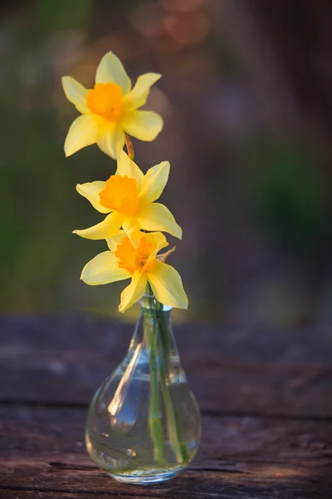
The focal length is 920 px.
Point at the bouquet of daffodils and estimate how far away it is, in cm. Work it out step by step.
Location: (124, 187)
Opposite edges: (102, 60), (142, 294)
Size in pixels = √((142 - 102)² + (294 - 60)²) = 237 px
Real size ≈ 13.6 cm
Distance = focal length · real size / size in pixels = 920 · 13.6 / 237 = 52.8 cm
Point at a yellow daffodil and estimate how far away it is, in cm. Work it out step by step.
Location: (110, 109)
Opposite edges: (65, 148), (156, 73)
Size in pixels = √((156 - 65)² + (148 - 73)²) = 118 px
Real size ≈ 6.9 cm
Distance = focal length · real size / size in pixels = 920 · 6.9 / 118 = 53.8 cm
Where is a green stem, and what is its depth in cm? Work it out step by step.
Location: (164, 386)
Opposite edges: (148, 283), (179, 461)
Size in pixels = √((179 - 148)² + (461 - 283)²) = 181 px
Real size ≈ 11.2 cm
Distance = focal length · real size / size in pixels = 920 · 11.2 / 181 = 56.9 cm
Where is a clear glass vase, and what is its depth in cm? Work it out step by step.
Location: (145, 407)
Opposite edges: (135, 481), (153, 297)
Size in pixels = √((153 - 135)² + (481 - 297)²) = 185 px
Real size ≈ 11.6 cm
Distance = focal length · real size / size in pixels = 920 · 11.6 / 185 = 57.7 cm
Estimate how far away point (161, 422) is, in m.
0.568
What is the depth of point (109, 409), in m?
0.581
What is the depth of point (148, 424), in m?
0.567
